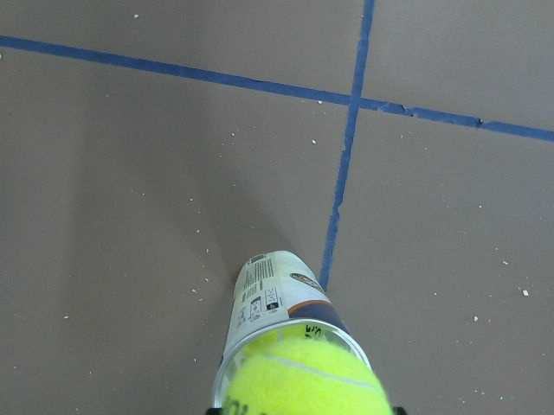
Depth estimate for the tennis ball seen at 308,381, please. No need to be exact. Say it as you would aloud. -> six inches
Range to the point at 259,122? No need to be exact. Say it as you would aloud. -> fifteen inches
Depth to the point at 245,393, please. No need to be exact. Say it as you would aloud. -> six inches
